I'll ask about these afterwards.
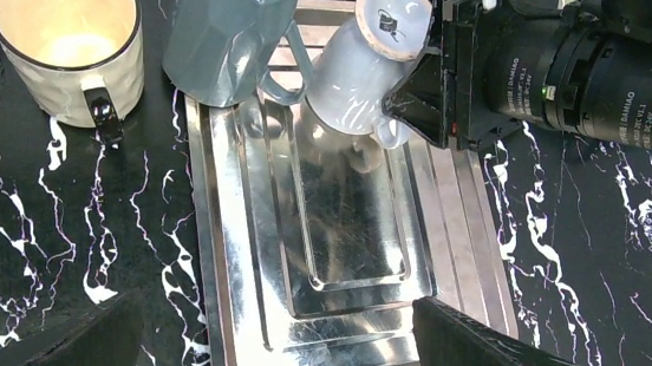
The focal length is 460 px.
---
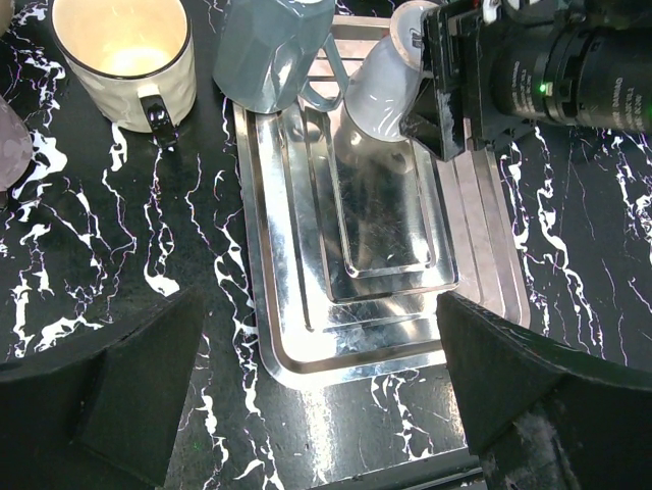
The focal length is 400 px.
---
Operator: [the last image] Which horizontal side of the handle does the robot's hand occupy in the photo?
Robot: right
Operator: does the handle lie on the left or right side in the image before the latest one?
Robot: left
